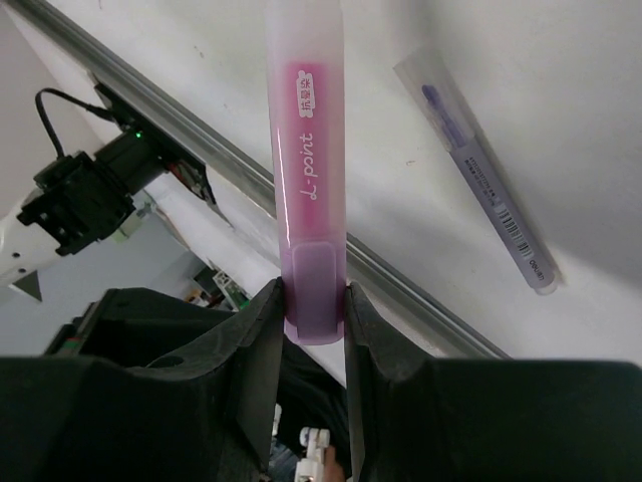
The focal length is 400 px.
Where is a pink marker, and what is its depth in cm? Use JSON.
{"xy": [304, 27], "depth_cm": 10.5}
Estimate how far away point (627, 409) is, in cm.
3.1
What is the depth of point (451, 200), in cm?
18.6
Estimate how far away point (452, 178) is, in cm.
17.4
